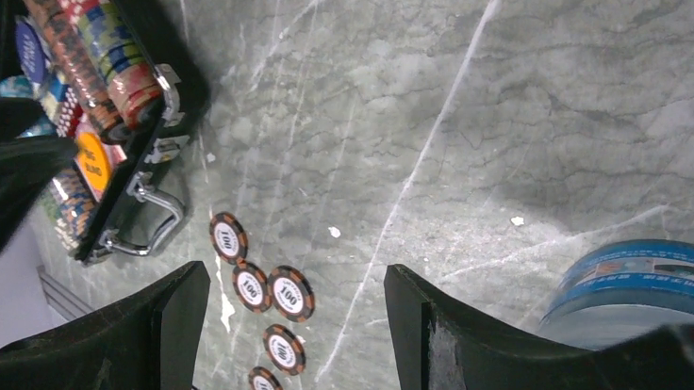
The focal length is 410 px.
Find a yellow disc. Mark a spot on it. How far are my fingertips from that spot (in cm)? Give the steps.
Where the fingertips would meet: pixel (296, 271), depth ≈ 14.9 cm
Yellow disc: pixel (91, 156), depth ≈ 33.3 cm
Forward = object depth − fingertip depth = 33.3 − 14.9 = 18.4 cm
Right of the fingertips ≈ -17.4 cm
Down from the fingertips ≈ -7.1 cm
Total distance = √(forward² + right² + down²) = √(18.4² + (-17.4)² + (-7.1)²) = 26.3 cm
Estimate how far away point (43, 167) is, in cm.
21.3
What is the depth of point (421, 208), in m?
0.194
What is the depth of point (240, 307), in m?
0.324
